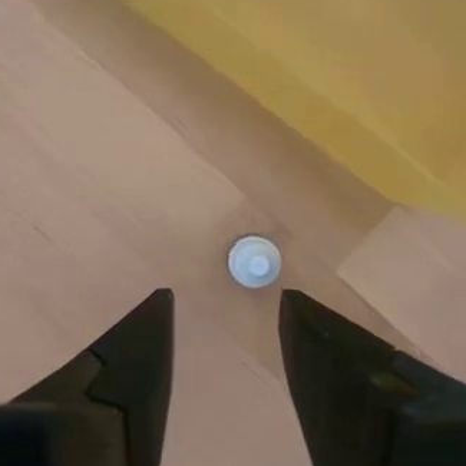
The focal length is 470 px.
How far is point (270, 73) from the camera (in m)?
0.188
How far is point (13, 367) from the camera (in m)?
0.194
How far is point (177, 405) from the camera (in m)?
0.191
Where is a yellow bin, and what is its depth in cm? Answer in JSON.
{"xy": [463, 85], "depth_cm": 18.5}
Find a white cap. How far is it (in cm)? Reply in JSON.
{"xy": [255, 260], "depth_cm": 18.1}
